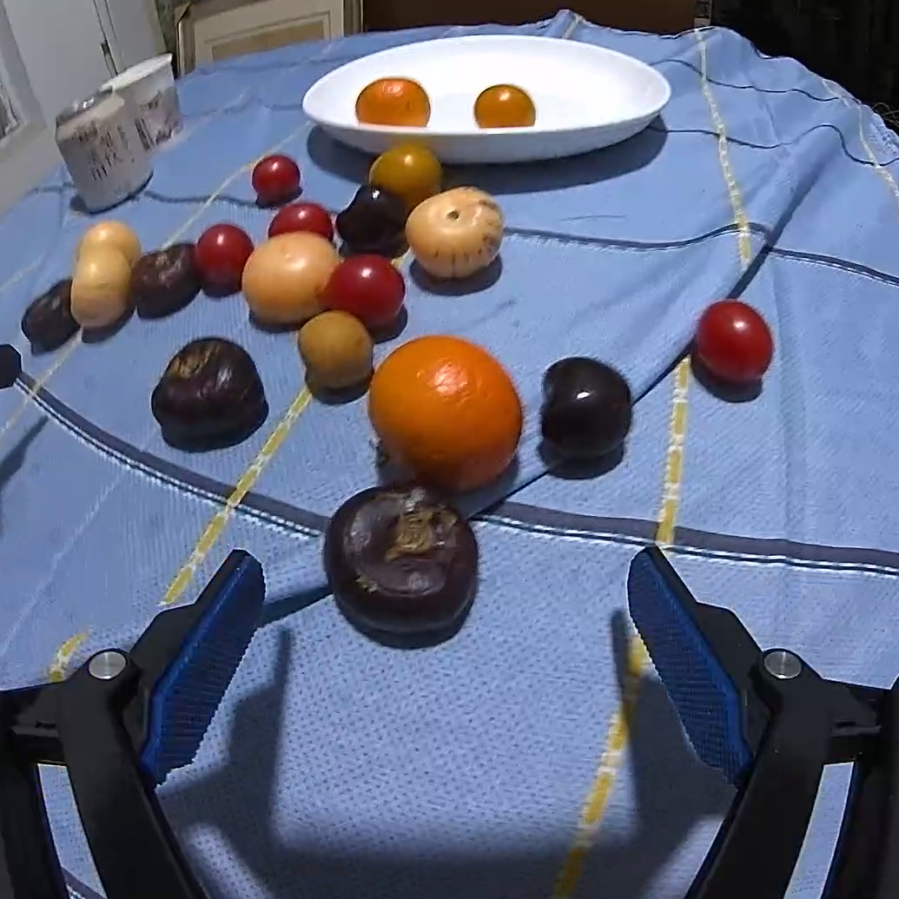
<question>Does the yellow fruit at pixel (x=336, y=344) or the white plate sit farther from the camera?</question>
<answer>the white plate</answer>
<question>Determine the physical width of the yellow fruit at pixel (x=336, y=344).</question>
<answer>~1.0 inches</answer>
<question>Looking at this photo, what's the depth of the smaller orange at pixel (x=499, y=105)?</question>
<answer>~10.8 inches</answer>
